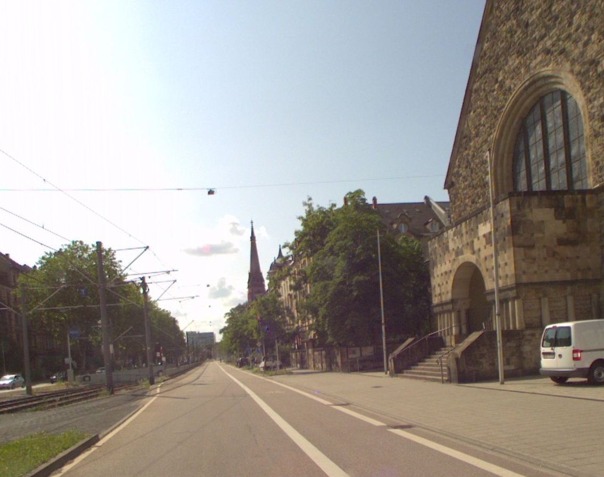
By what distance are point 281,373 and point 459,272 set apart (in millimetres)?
18844

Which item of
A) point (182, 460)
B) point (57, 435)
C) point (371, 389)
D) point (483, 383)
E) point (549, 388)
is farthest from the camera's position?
point (371, 389)

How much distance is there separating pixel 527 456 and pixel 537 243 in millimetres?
14637

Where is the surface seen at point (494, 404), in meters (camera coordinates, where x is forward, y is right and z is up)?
(12.21, 4.72, -3.99)

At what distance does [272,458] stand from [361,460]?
4.47 ft

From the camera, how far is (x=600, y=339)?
47.2 ft

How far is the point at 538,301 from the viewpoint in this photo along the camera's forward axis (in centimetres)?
1996

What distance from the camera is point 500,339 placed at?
18.8m

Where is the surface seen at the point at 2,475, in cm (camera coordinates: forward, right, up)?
(587, -378, -291)

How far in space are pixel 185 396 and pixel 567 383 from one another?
546 inches

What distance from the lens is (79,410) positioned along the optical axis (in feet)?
50.6

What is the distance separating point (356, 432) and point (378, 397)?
260 inches

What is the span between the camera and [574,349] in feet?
47.0

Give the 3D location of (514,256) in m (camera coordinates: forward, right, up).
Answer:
(19.76, 7.89, -0.79)

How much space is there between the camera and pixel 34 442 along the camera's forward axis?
8.67 m

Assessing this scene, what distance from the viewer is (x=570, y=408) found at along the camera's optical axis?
34.2ft

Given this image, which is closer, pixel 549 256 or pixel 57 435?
pixel 57 435

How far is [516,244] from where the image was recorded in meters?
20.1

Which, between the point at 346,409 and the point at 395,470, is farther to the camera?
the point at 346,409

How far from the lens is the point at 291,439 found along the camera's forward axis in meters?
9.02

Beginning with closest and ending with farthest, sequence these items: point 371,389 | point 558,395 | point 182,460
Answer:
point 182,460, point 558,395, point 371,389

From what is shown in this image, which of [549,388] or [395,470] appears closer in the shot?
[395,470]

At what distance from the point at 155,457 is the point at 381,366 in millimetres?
27355
